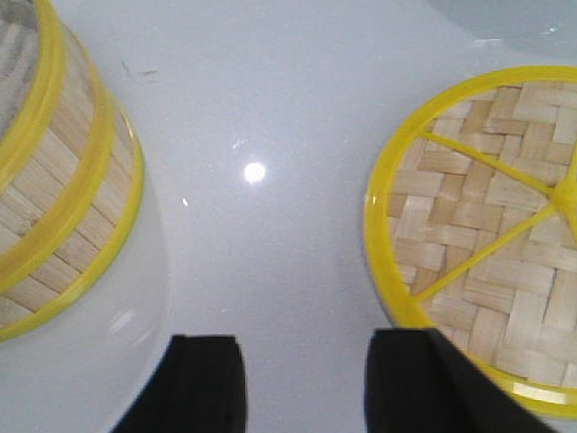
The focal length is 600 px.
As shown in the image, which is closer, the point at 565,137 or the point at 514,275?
the point at 514,275

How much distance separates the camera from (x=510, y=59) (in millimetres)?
430

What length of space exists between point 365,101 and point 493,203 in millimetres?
129

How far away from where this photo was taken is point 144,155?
435 mm

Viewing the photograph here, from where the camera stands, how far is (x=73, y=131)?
1.097ft

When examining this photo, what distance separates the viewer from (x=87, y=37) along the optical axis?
49.3 centimetres

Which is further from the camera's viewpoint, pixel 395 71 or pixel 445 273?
pixel 395 71

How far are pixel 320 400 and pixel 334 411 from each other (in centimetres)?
1.0

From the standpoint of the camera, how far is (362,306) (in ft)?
1.20

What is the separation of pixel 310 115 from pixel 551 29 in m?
0.18

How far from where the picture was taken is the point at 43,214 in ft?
1.08

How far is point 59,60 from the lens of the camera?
316mm

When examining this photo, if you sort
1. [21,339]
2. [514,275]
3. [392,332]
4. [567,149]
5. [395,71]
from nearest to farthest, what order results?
[392,332], [514,275], [567,149], [21,339], [395,71]

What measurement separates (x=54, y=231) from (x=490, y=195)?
9.83 inches

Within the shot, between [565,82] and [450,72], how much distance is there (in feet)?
0.25

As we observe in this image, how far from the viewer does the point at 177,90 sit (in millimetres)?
456

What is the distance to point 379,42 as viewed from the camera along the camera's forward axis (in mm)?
451

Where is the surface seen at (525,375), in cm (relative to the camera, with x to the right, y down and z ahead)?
(12.3, 8.2, 31.4)

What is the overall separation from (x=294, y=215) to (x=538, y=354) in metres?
0.17

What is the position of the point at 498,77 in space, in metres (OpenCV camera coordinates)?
(0.139, -0.092, 0.400)

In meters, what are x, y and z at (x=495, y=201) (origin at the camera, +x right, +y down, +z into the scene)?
(0.119, -0.008, 0.344)

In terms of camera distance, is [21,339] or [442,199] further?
[21,339]

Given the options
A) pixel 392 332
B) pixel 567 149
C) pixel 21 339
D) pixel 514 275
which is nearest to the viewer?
pixel 392 332
